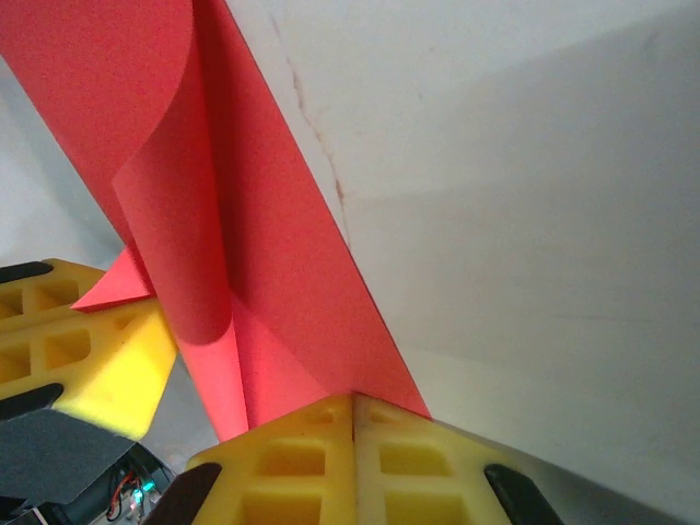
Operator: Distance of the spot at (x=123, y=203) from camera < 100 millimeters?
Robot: Yes.
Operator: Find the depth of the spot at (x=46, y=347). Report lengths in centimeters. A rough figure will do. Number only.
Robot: 11
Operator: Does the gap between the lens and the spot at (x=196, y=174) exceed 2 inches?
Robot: Yes.
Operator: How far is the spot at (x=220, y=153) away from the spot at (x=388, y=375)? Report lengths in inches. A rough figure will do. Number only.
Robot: 2
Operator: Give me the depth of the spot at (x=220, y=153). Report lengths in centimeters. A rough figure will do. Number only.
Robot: 8
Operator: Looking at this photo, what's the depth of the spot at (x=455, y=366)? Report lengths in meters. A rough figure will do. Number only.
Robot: 0.07
